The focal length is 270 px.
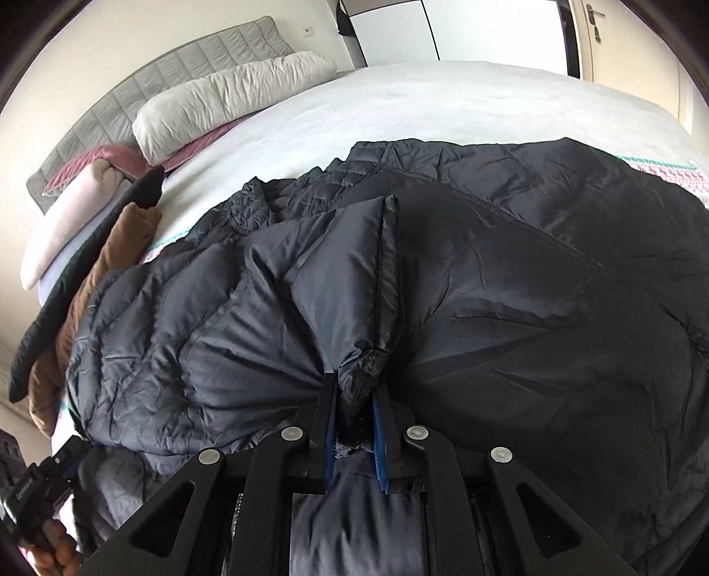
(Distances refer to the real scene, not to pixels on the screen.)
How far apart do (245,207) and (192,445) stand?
0.24 m

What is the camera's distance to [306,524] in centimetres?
8.5

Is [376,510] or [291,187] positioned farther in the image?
[291,187]

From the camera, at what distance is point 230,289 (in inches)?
7.29

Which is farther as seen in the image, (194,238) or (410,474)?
(194,238)

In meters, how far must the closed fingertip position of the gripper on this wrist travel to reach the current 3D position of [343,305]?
0.04

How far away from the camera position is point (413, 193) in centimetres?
20.9

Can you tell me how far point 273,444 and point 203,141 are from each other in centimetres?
120.6

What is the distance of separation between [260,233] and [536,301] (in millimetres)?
204

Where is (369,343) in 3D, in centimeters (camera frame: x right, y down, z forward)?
(0.7, 1.5, 11.8)

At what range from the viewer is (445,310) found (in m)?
0.14

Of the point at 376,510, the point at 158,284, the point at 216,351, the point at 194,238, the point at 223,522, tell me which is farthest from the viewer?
the point at 194,238

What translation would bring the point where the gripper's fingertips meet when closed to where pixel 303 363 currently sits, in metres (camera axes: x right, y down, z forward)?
(-0.027, -0.009, 0.006)

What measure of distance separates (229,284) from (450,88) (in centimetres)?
51.8

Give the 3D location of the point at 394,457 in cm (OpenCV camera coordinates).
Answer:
(1.1, 4.0, 6.6)

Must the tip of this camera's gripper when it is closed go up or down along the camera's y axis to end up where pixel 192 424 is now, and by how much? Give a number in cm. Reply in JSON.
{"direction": "down", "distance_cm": 3.1}

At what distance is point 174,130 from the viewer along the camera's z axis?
707 mm

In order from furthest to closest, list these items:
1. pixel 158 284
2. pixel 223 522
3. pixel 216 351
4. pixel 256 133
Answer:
pixel 256 133
pixel 158 284
pixel 216 351
pixel 223 522

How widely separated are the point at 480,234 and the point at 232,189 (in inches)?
13.86

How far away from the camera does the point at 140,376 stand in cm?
16.0

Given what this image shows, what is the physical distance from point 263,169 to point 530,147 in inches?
13.94

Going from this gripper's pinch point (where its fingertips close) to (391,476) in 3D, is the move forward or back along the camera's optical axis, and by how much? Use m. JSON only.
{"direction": "back", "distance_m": 0.069}

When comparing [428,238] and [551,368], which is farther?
[428,238]

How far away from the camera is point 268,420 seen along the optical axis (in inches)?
4.71

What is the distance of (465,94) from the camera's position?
1.113ft

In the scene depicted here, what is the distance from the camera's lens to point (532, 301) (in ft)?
0.43

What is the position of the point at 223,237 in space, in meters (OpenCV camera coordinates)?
(-0.132, -0.072, 0.248)
